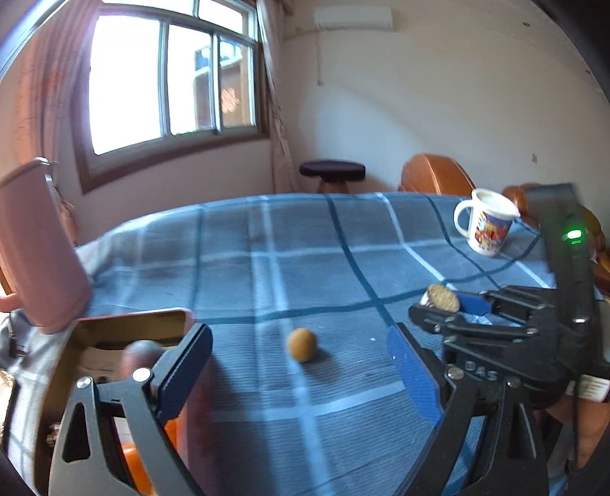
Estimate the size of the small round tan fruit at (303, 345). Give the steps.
True size ~ 2.8 cm
Edges: (290, 332), (314, 356)
Size in pixels = sqrt((314 - 290)**2 + (356 - 332)**2) = 34 px
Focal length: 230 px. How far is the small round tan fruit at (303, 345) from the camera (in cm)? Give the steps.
Depth = focal length * true size / size in pixels = 230 * 2.8 / 34 = 18.9 cm
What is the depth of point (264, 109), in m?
1.91
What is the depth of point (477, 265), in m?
0.30
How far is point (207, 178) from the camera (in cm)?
144.7
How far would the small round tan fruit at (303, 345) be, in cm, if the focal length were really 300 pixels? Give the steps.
Depth = focal length * true size / size in pixels = 300 * 2.8 / 34 = 24.7 cm
